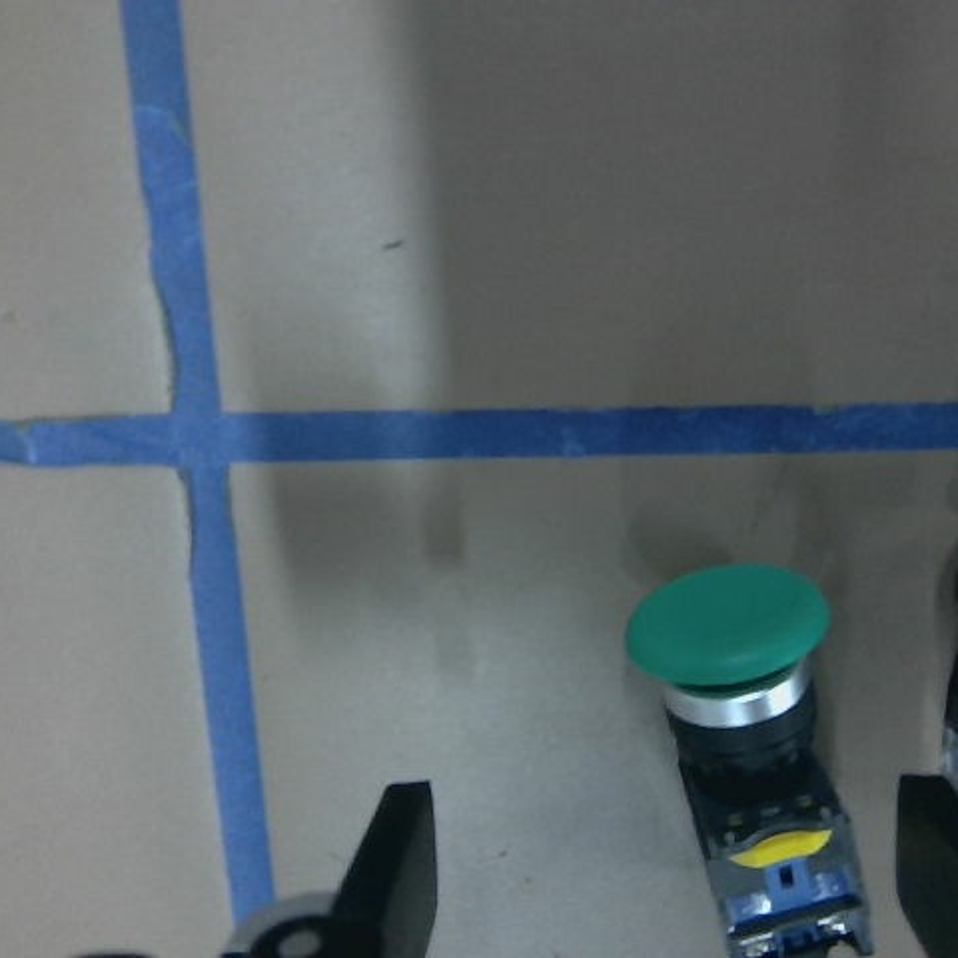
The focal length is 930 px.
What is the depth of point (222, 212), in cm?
16.7
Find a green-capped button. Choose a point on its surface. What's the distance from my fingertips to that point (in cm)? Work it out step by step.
Where the fingertips would meet: pixel (660, 814), depth ≈ 16.0 cm
Green-capped button: pixel (727, 623), depth ≈ 17.2 cm
Ahead = object depth − fingertip depth = 17.2 − 16.0 = 1.2 cm
Right of the fingertips ≈ 1.3 cm
Down from the fingertips ≈ -3.1 cm
Straight-line distance = √(ahead² + right² + down²) = √(1.2² + 1.3² + (-3.1)²) = 3.6 cm
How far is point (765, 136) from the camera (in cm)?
17.1
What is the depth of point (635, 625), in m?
0.179
